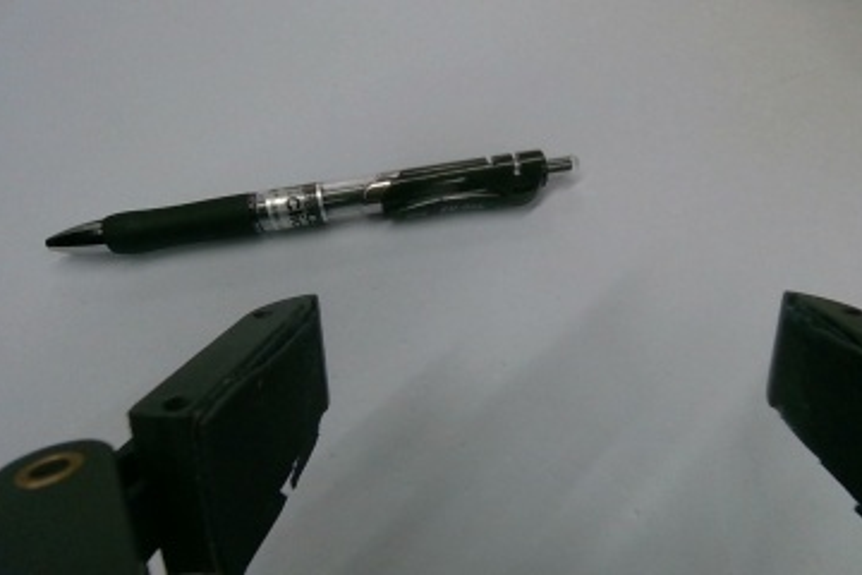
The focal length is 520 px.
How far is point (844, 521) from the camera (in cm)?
12.2
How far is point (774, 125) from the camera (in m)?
0.18
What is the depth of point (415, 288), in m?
0.15
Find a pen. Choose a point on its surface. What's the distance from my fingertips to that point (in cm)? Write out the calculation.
Where the fingertips would meet: at (537, 322), depth ≈ 11.4 cm
Pen: at (499, 180), depth ≈ 15.5 cm
Ahead = object depth - fingertip depth = 15.5 - 11.4 = 4.1 cm
Right of the fingertips ≈ -0.8 cm
Down from the fingertips ≈ -3.9 cm
Straight-line distance = sqrt(ahead^2 + right^2 + down^2) = sqrt(4.1^2 + (-0.8)^2 + (-3.9)^2) = 5.7 cm
